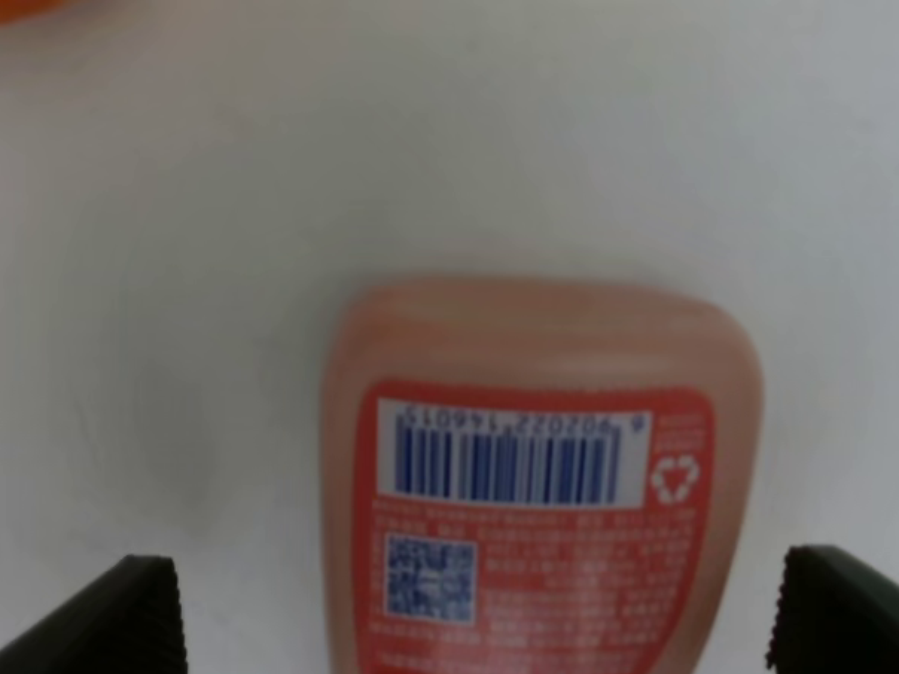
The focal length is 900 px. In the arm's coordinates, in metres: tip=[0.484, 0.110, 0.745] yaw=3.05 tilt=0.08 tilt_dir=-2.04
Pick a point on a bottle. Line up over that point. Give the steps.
Bottle: pixel (541, 491)
Spot straight below the gripper: (476, 582)
Gap right in the picture ≈ 0.006 m
Gap up in the picture ≈ 0.023 m
Picture right, in the arm's axes = (cos(yaw), sin(yaw)) = (cos(3.05), sin(3.05)) = (-0.996, 0.091)
Picture up, in the arm's axes = (-sin(yaw), cos(yaw)) = (-0.091, -0.996)
Move = gap right × picture right + gap up × picture up = 0.006 × (-0.996, 0.091) + 0.023 × (-0.091, -0.996) = (-0.008, -0.022) m
Target = tip + move = (0.484, 0.110) + (-0.008, -0.022) = (0.476, 0.088) m
Distance to move = √((-0.008)² + (-0.022)²) = 0.023 m
Lined up before the move (within 0.02 m)? 0.023 ≥ 0.02, so no
